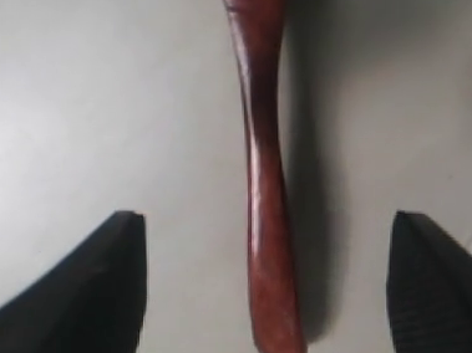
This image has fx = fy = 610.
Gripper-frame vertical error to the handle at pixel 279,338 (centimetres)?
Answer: down by 4.9 centimetres
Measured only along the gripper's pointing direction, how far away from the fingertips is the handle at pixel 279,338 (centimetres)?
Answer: 3.2 centimetres
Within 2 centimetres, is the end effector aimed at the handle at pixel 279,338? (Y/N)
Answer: N
